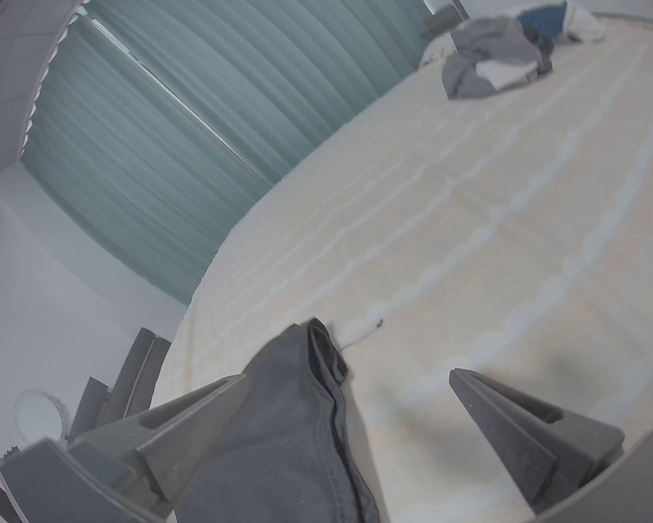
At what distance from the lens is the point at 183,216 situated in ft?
5.298

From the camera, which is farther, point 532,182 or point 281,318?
point 281,318

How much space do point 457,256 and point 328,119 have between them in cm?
152.3

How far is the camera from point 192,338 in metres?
0.536

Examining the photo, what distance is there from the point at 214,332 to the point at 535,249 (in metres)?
0.539

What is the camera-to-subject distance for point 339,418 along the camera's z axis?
135 mm

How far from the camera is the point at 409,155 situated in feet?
1.082

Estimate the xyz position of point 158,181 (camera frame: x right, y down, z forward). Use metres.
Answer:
(-1.304, -0.616, 1.415)

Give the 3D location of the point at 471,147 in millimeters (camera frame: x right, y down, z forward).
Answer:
(186, -150, 230)

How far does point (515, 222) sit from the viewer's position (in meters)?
0.138

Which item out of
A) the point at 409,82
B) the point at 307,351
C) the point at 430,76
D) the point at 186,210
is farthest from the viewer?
the point at 186,210

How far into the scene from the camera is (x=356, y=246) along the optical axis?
0.271 metres

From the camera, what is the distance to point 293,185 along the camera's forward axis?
2.756 feet

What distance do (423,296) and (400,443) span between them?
0.354 feet

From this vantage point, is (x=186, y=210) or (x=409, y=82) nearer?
(x=409, y=82)

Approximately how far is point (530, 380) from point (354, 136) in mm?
804

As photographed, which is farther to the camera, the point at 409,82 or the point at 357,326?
the point at 409,82

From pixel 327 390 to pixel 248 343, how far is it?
0.660 feet

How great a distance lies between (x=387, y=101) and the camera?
79.0 cm

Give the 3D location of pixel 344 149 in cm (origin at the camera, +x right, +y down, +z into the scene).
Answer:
(5.5, -35.9, 65.9)

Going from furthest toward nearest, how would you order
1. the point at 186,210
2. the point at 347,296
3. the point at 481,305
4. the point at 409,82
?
the point at 186,210 > the point at 409,82 > the point at 347,296 > the point at 481,305

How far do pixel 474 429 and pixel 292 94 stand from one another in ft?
5.472

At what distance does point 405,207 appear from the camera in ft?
0.823
